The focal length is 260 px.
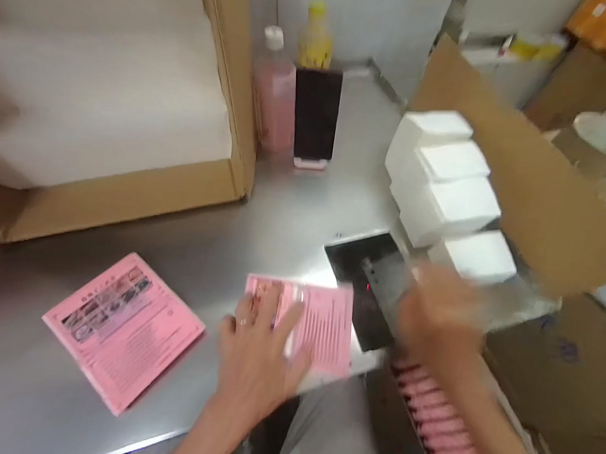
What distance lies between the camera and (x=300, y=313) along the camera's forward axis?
14.69 inches

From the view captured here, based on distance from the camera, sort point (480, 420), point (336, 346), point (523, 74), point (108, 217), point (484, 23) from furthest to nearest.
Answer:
point (484, 23), point (523, 74), point (108, 217), point (336, 346), point (480, 420)

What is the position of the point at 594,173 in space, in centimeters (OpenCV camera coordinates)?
(44.7, -8.2, 40.0)

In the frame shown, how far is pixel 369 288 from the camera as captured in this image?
1.873ft

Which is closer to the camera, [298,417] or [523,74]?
[298,417]

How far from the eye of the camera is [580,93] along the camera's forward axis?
3.637ft

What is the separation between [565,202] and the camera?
339 millimetres

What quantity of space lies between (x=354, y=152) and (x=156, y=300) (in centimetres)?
47.1

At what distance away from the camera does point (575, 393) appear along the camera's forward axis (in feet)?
1.591

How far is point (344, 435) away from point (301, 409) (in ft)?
0.304

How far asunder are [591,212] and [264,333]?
1.426 ft

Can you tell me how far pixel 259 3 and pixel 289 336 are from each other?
0.665 m

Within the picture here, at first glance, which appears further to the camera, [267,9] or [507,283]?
[267,9]

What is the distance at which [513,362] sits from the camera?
0.586 meters

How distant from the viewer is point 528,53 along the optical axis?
852mm

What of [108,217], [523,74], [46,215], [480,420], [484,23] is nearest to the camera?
[480,420]

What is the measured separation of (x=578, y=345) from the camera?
1.525 ft

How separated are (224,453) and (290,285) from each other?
0.203 meters

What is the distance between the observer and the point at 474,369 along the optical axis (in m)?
0.265

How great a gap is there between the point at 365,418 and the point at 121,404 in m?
0.408

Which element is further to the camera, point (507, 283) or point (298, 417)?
point (298, 417)

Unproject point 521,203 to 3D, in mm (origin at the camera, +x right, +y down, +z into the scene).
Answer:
(327, -35, 391)

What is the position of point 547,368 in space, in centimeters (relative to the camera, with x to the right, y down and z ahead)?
(49.2, 28.4, 52.3)
